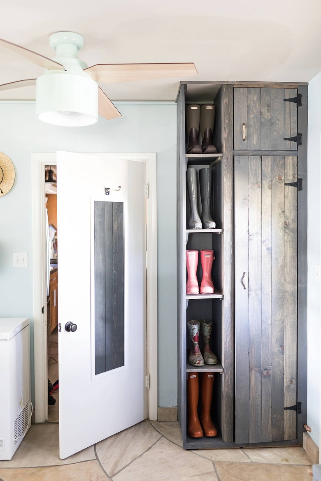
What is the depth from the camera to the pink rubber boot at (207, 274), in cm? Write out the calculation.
Edges: (207, 249), (207, 294)
Actual span across the line of sight: about 31.8 cm
Span in the image = 294 - 249 = 45 px
Focal length: about 350 px
Distance = focal length * actual span / span in the image = 350 * 31.8 / 45 = 247.3 cm
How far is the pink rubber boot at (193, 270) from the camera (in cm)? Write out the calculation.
Edges: (192, 250), (192, 294)
Actual span across the line of sight: about 31.1 cm
Span in the image = 294 - 250 = 44 px
Distance = focal length * actual span / span in the image = 350 * 31.1 / 44 = 247.4 cm
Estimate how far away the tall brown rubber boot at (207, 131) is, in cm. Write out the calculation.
Edges: (206, 104), (209, 153)
Actual span across the line of sight: about 35.1 cm
Span in the image = sqrt((209 - 206)^2 + (153 - 104)^2) = 49 px
Distance = focal length * actual span / span in the image = 350 * 35.1 / 49 = 250.7 cm
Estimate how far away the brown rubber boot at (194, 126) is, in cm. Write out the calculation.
Edges: (193, 104), (194, 153)
Actual span across the line of sight: about 34.6 cm
Span in the image = sqrt((194 - 193)^2 + (153 - 104)^2) = 49 px
Distance = focal length * actual span / span in the image = 350 * 34.6 / 49 = 247.1 cm
